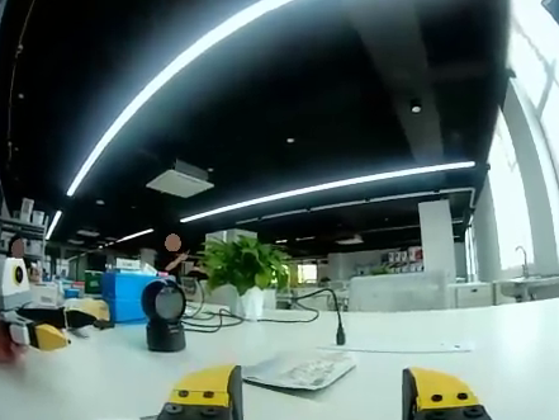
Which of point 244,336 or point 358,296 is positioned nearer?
point 244,336

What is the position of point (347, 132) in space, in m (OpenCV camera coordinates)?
(0.827, -0.993, 3.231)

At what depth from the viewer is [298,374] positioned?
289mm

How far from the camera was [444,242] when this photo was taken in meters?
4.425

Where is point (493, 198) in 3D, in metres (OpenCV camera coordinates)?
(3.203, -0.278, 3.146)

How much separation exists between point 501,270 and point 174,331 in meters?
4.110

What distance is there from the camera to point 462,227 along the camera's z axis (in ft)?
16.640

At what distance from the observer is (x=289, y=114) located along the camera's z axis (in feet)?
9.907

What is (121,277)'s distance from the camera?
66.6 cm

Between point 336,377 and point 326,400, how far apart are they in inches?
2.11

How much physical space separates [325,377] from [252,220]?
17.391 feet

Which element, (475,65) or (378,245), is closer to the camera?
(475,65)

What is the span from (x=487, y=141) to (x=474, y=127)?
16.63 inches

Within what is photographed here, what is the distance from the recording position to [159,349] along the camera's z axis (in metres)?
0.414

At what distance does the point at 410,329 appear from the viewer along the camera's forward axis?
55.6cm

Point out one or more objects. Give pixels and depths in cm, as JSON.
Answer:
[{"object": "stand", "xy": [167, 316], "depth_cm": 45.2}]

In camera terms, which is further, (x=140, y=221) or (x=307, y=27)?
(x=140, y=221)

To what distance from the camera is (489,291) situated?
6.424 ft
